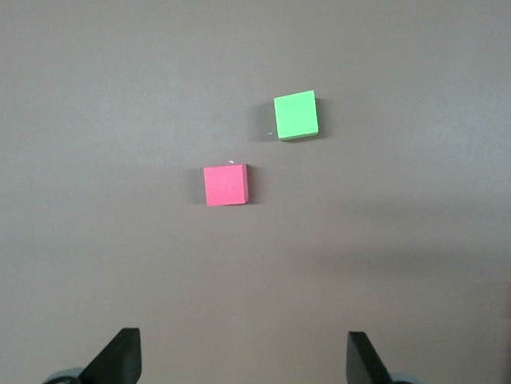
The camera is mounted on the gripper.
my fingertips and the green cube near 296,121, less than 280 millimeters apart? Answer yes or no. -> no
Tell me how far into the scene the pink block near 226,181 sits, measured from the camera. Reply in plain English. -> About 537 millimeters.
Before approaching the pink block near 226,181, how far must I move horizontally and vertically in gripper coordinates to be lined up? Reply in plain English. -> Move 52 millimeters to the left and 83 millimeters up.
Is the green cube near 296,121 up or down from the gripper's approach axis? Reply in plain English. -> In gripper coordinates, the vertical direction toward the green cube near 296,121 is up.
